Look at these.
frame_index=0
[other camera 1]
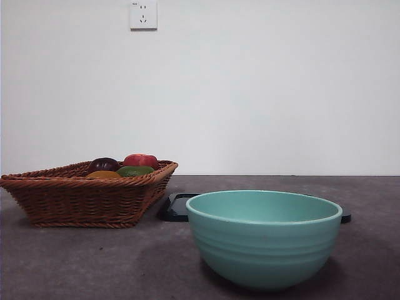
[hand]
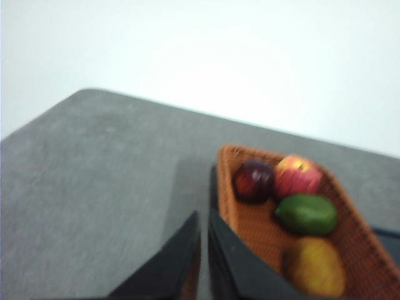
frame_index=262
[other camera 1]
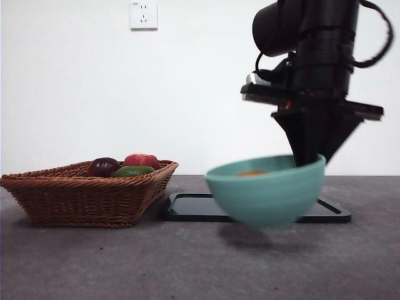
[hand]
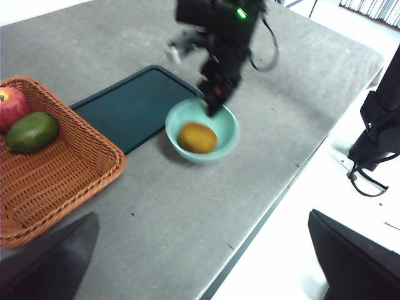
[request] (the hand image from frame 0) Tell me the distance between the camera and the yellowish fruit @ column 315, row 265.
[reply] about 290 mm
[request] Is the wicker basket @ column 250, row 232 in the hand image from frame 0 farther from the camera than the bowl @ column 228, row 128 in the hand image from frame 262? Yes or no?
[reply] no
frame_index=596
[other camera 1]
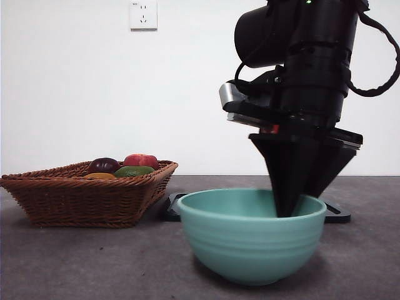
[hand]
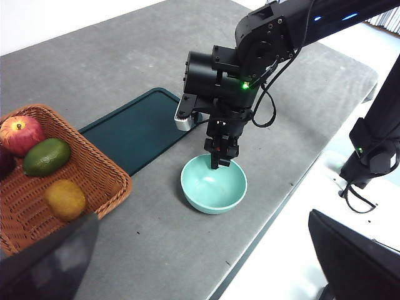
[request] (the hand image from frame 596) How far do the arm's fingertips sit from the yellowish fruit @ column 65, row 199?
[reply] about 396 mm
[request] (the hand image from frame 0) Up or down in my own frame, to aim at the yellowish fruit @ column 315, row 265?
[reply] down
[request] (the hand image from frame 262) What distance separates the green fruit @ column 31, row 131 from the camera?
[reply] about 449 mm
